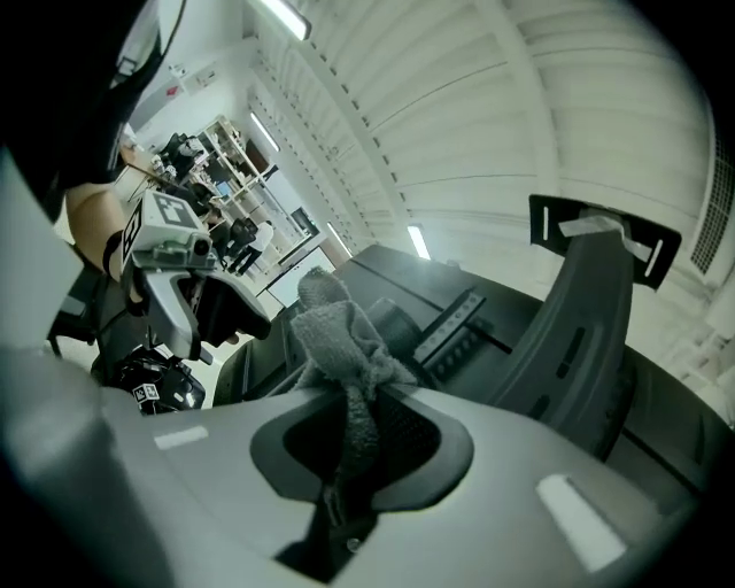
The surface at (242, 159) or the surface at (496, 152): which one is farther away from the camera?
Of the pair the surface at (242, 159) and the surface at (496, 152), the one farther out is the surface at (242, 159).
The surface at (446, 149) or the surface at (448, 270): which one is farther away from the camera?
Of the pair the surface at (446, 149) and the surface at (448, 270), the one farther out is the surface at (446, 149).
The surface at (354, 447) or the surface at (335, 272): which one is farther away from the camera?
Of the pair the surface at (354, 447) and the surface at (335, 272), the one farther out is the surface at (335, 272).
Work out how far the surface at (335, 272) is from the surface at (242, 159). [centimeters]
From the surface at (335, 272) to the surface at (242, 159) it is 522.7 cm.
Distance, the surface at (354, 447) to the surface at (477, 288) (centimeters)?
The real-world distance between the surface at (354, 447) and the surface at (477, 288) is approximately 29.9 cm.
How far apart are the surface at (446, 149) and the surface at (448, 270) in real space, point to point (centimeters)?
Measured point to point, the surface at (446, 149) and the surface at (448, 270) are 151.2 cm apart.
